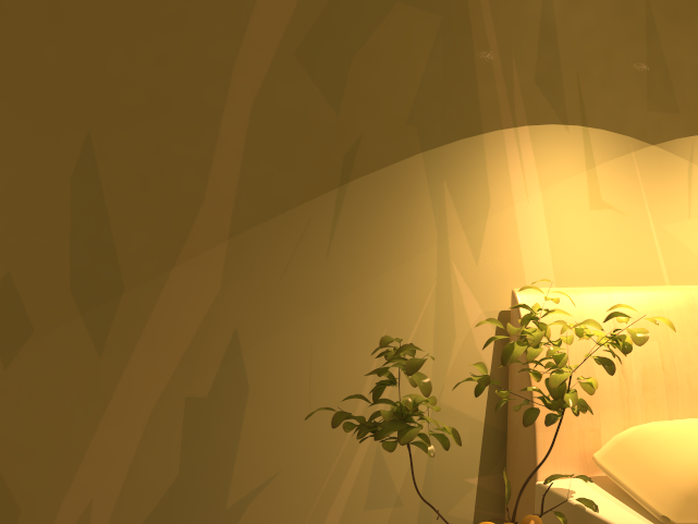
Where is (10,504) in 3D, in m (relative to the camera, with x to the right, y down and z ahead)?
(-0.83, 0.59, 2.35)

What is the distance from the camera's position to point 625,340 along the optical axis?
2.30 m

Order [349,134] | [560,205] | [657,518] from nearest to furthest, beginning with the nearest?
[657,518] < [349,134] < [560,205]

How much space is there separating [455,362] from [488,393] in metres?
0.14

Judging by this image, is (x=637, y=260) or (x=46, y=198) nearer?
(x=46, y=198)

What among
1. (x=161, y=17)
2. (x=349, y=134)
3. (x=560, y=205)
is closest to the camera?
(x=161, y=17)

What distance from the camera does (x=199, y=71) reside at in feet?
8.02

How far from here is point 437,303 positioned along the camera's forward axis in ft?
8.89

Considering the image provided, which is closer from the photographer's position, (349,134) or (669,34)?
(349,134)

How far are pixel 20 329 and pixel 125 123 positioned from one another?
1.85 ft

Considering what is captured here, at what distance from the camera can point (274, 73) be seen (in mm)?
2512

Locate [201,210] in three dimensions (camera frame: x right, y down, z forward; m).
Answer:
(-0.38, -0.13, 2.47)

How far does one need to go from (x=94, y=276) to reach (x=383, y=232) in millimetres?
777

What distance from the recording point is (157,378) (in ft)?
8.06

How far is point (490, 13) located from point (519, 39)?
4.5 inches

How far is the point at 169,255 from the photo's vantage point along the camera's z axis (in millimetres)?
2448

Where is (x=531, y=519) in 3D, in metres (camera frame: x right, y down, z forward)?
(0.43, 0.61, 2.27)

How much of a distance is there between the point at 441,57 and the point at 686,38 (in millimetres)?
820

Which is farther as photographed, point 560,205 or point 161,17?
point 560,205

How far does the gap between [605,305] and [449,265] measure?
1.59 feet

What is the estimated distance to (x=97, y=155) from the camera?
237 cm

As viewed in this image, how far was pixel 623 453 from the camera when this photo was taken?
8.27 feet

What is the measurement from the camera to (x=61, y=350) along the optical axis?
2373 millimetres
